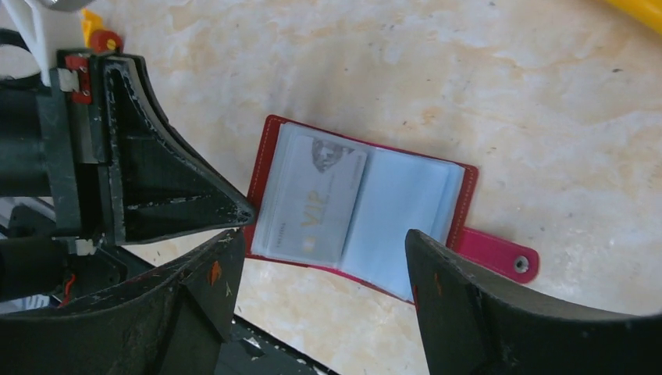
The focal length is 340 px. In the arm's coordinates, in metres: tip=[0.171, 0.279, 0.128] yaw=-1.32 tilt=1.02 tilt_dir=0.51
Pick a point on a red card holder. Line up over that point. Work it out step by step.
Red card holder: at (504, 257)
Going straight down, the gripper lands at: (379, 230)
Offset right in the image ≈ 0.081 m
Offset up in the image ≈ -0.017 m
Image right, in the arm's axes = (cos(yaw), sin(yaw)) = (cos(-1.32), sin(-1.32)) = (0.248, -0.969)
Image up, in the arm's axes = (-sin(yaw), cos(yaw)) = (0.969, 0.248)
Move = offset right × image right + offset up × image up = 0.081 × (0.248, -0.969) + (-0.017) × (0.969, 0.248) = (0.004, -0.083) m
Goal = tip + move = (0.171, 0.279) + (0.004, -0.083) = (0.175, 0.196) m
Distance to move = √(0.004² + (-0.083)²) = 0.083 m
Already lined up (within 0.02 m)? 0.083 ≥ 0.02, so no
